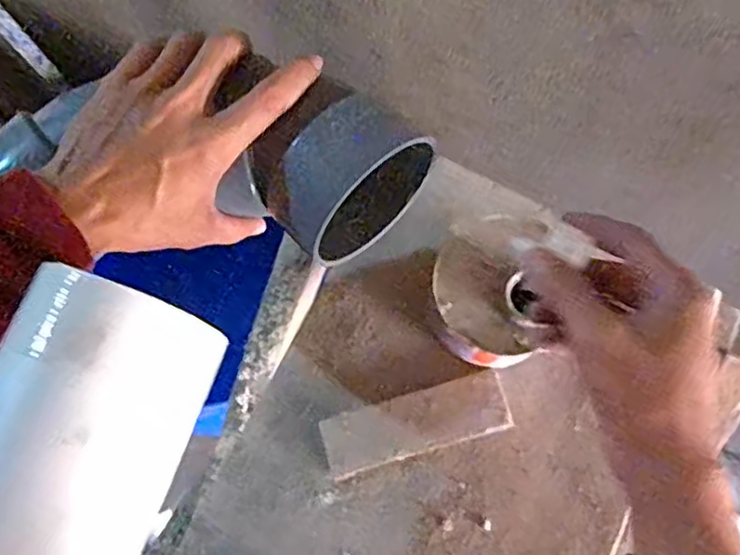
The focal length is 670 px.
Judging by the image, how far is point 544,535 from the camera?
520mm

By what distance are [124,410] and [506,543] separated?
356 millimetres

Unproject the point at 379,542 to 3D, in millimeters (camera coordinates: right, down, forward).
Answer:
(7, 204, 521)

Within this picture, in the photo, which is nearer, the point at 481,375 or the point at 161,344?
the point at 161,344

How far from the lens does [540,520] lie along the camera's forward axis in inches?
20.60

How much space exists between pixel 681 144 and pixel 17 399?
31.68 inches

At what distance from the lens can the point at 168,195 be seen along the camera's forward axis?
13.73 inches

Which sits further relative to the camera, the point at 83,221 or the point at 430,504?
the point at 430,504

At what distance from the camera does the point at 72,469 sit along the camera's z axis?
0.807 feet

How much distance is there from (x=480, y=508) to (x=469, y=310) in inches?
6.51

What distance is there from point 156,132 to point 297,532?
32.9 cm

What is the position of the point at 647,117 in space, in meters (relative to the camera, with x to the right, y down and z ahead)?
(0.341, -0.197, 0.841)

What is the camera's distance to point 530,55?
861 mm

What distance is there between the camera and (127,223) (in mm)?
346

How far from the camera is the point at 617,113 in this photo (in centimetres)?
86.2

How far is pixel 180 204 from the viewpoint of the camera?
359 mm

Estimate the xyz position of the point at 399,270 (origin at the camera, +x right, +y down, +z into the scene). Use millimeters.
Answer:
(24, -5, 563)

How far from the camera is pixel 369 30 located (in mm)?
932

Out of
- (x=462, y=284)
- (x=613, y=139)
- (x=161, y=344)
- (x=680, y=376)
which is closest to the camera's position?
(x=161, y=344)

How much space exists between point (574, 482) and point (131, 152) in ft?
1.331

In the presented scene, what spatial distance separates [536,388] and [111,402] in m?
0.371

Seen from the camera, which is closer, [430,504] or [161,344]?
[161,344]

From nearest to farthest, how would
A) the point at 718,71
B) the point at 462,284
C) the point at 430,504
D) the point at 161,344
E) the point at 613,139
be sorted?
1. the point at 161,344
2. the point at 462,284
3. the point at 430,504
4. the point at 718,71
5. the point at 613,139
